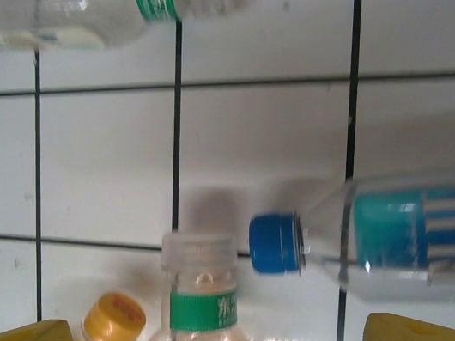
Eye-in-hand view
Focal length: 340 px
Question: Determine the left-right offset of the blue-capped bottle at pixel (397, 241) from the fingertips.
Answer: 7.3cm to the right

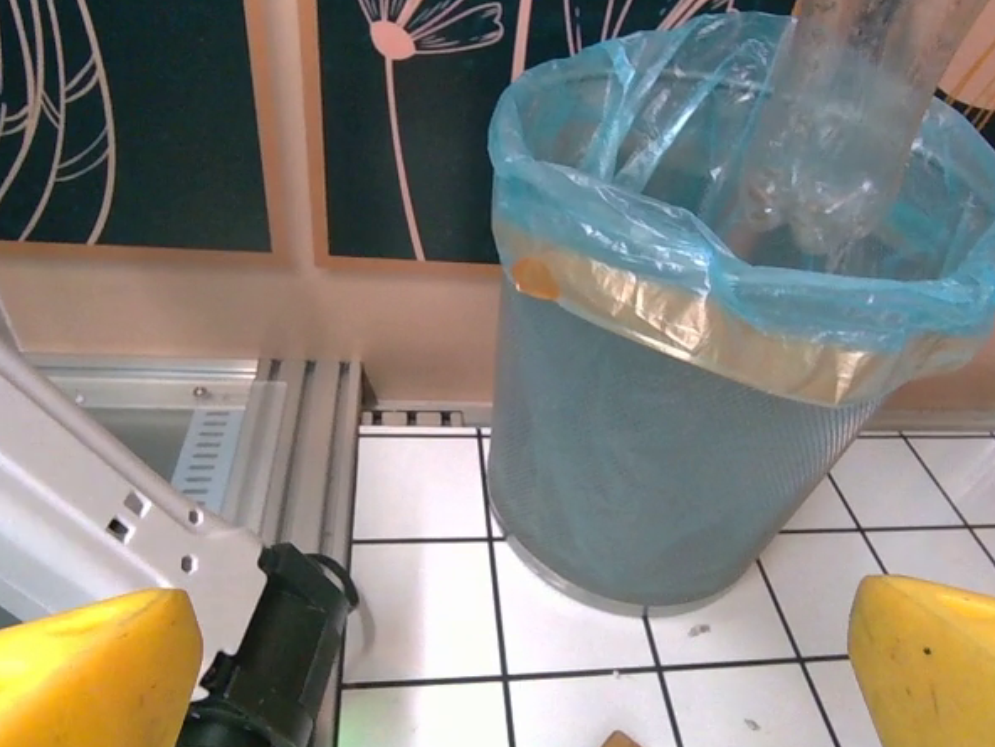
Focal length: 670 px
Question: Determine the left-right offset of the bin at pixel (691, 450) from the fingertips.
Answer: 8.7cm to the right

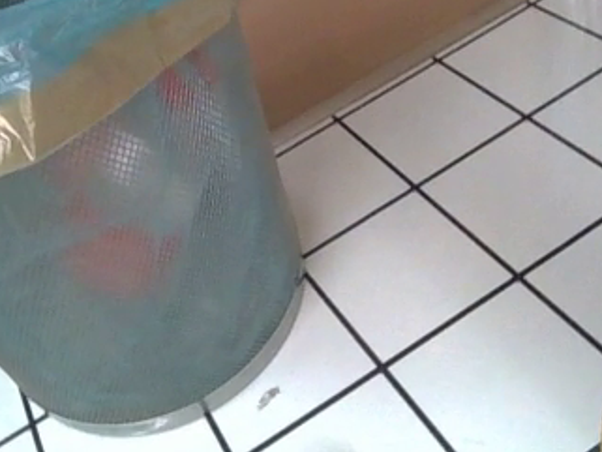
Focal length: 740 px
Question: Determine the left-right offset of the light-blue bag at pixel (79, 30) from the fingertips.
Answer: 5.0cm to the left

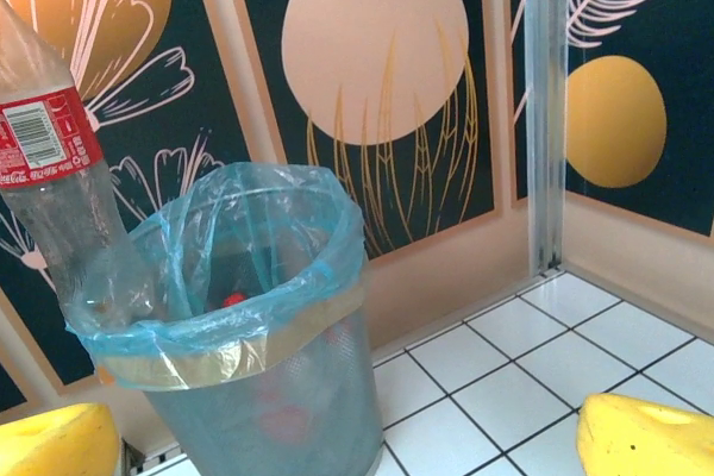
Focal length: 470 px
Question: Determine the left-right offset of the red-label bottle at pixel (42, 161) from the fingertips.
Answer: 16.5cm to the left

